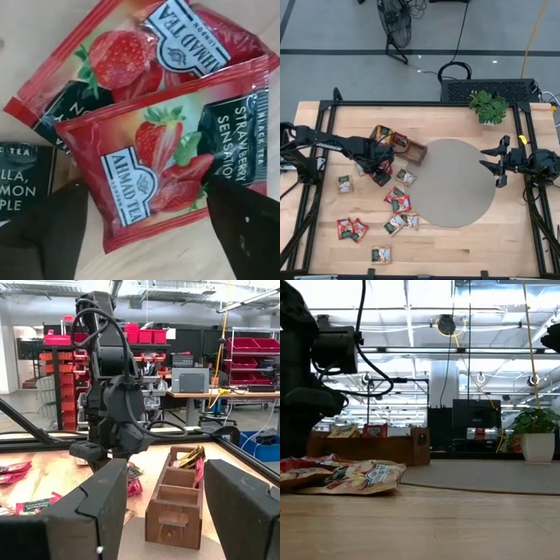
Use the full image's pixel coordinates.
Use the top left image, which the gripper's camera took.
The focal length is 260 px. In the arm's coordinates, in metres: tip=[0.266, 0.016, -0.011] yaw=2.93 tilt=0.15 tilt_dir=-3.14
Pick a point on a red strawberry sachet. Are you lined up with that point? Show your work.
Red strawberry sachet: at (171, 163)
Spot straight below the gripper: (144, 182)
Gap right in the image ≈ 0.006 m
Gap up in the image ≈ 0.014 m
Image right, in the arm's axes = (cos(yaw), sin(yaw)) = (cos(2.93), sin(2.93)) = (-0.978, 0.210)
Image up, in the arm's axes = (-sin(yaw), cos(yaw)) = (-0.210, -0.978)
Move = gap right · image right + gap up · image up = 0.006 · (-0.978, 0.210) + 0.014 · (-0.210, -0.978) = (-0.009, -0.012) m
Goal = tip + move = (0.266, 0.016) + (-0.009, -0.012) = (0.257, 0.004) m
Distance to move = √((-0.009)² + (-0.012)²) = 0.015 m
Lined up (within 0.02 m)? 0.015 < 0.02, so yes
